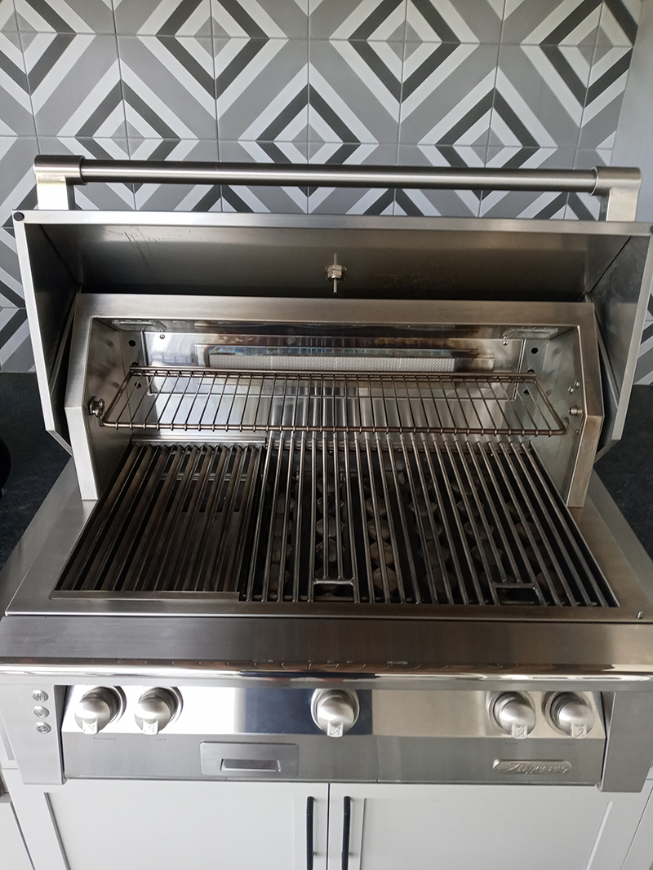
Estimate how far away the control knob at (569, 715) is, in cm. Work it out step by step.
Opposite edges: (571, 692), (572, 737)
Actual span ≈ 6.8 cm
Span in the image = sqrt((572 - 571)^2 + (737 - 692)^2) = 45 px
Focal length ≈ 700 px
Depth = focal length * actual span / span in the image = 700 * 6.8 / 45 = 105.8 cm
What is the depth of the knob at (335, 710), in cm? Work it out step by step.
Opposite edges: (335, 689), (335, 737)
Actual span ≈ 7.2 cm
Span in the image = 737 - 689 = 48 px
Depth = focal length * actual span / span in the image = 700 * 7.2 / 48 = 105.0 cm
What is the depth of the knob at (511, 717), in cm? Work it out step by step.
Opposite edges: (513, 691), (513, 737)
Actual span ≈ 6.9 cm
Span in the image = 737 - 691 = 46 px
Depth = focal length * actual span / span in the image = 700 * 6.9 / 46 = 105.0 cm
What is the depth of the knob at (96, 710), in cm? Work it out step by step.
Opposite edges: (77, 725), (118, 691)
Actual span ≈ 8.0 cm
Span in the image = sqrt((118 - 77)^2 + (725 - 691)^2) = 53 px
Depth = focal length * actual span / span in the image = 700 * 8.0 / 53 = 105.7 cm
